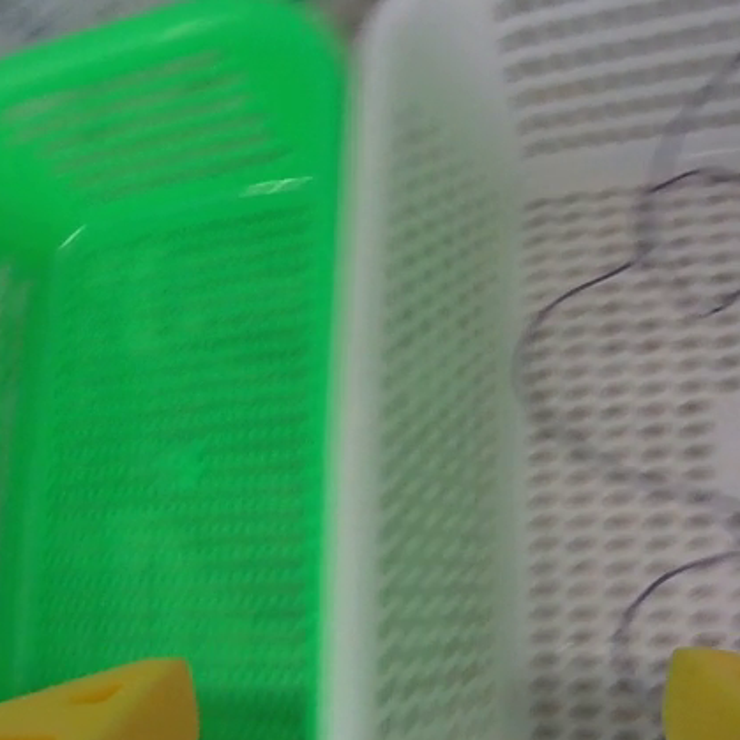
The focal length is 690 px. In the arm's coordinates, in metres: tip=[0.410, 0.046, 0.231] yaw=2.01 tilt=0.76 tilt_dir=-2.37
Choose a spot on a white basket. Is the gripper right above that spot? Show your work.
White basket: at (486, 724)
Going straight down, the gripper lands at: (574, 637)
Error right in the picture ≈ -0.037 m
Error up in the picture ≈ -0.034 m
Picture right, in the arm's axes = (cos(yaw), sin(yaw)) = (cos(2.01), sin(2.01)) = (-0.425, 0.905)
Picture up, in the arm's axes = (-sin(yaw), cos(yaw)) = (-0.905, -0.425)
Move = error right * picture right + error up * picture up = -0.037 * (-0.425, 0.905) + (-0.034) * (-0.905, -0.425) = (0.046, -0.019) m
Target = tip + move = (0.410, 0.046) + (0.046, -0.019) = (0.456, 0.027) m
Distance to move = sqrt(0.046^2 + (-0.019)^2) = 0.050 m
Lined up (within 0.02 m)? 0.050 >= 0.02, so no
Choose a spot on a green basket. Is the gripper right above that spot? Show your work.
Green basket: at (94, 234)
Going straight down, the gripper lands at: (574, 637)
Error right in the picture ≈ -0.263 m
Error up in the picture ≈ 0.231 m
Picture right, in the arm's axes = (cos(yaw), sin(yaw)) = (cos(2.01), sin(2.01)) = (-0.425, 0.905)
Picture up, in the arm's axes = (-sin(yaw), cos(yaw)) = (-0.905, -0.425)
Move = error right * picture right + error up * picture up = -0.263 * (-0.425, 0.905) + 0.231 * (-0.905, -0.425) = (-0.097, -0.336) m
Target = tip + move = (0.410, 0.046) + (-0.097, -0.336) = (0.313, -0.290) m
Distance to move = sqrt((-0.097)^2 + (-0.336)^2) = 0.350 m
Lined up (within 0.02 m)? 0.350 >= 0.02, so no
